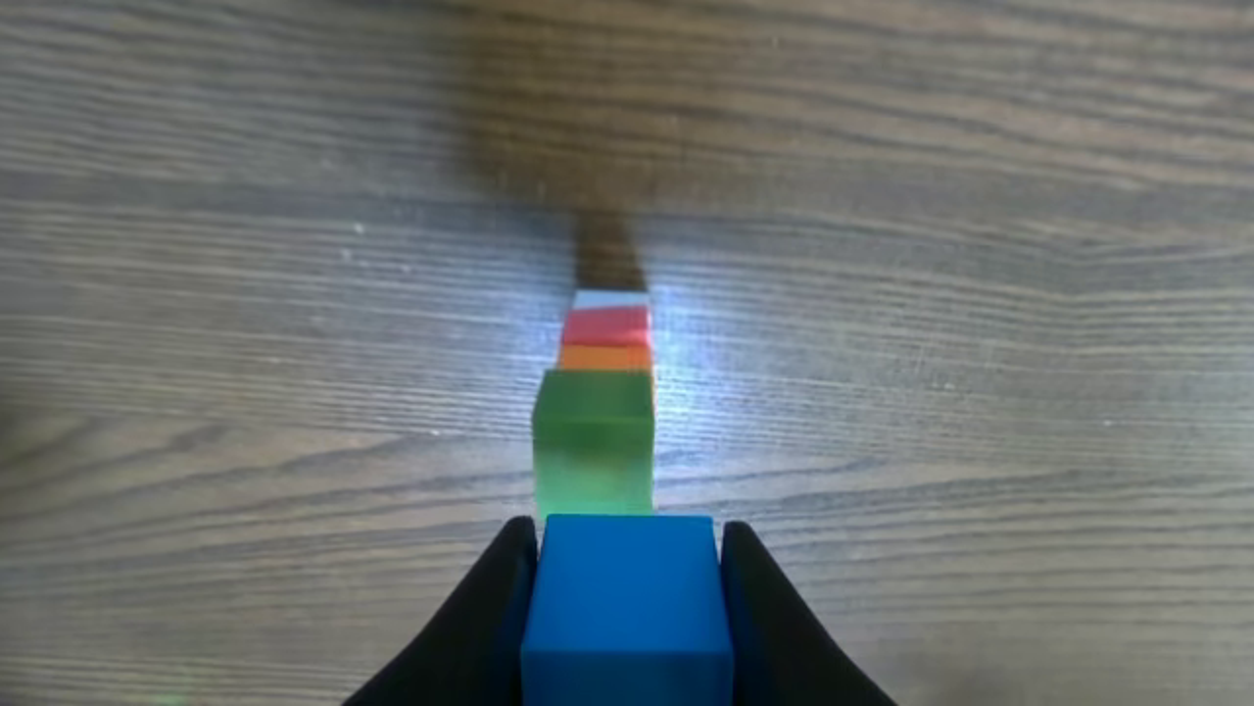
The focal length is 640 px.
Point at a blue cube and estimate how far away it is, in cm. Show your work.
Pixel: (629, 638)
Edge pixels: (530, 610), (723, 610)
Size in the image = 723 - 530 = 193 px
True size: about 2.5 cm
Depth = focal length * true size / size in the image = 640 * 2.5 / 193 = 8.3 cm
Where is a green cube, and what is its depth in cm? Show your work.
Pixel: (594, 403)
Edge pixels: (533, 443), (651, 443)
Size in the image = 651 - 533 = 118 px
True size: about 2.5 cm
Depth = focal length * true size / size in the image = 640 * 2.5 / 118 = 13.6 cm
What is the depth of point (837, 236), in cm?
22.3
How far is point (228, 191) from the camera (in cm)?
21.7
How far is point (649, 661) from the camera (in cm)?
7.7
